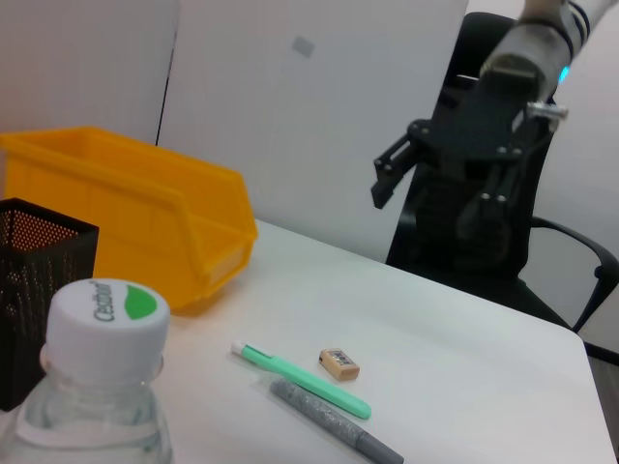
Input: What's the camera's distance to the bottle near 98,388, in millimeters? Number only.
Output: 160
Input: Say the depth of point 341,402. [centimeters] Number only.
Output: 46.3
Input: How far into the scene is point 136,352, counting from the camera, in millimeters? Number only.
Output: 159
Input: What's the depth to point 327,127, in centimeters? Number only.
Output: 86.0
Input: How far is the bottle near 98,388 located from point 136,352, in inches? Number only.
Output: 0.6
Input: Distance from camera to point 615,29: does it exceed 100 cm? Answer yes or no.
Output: yes
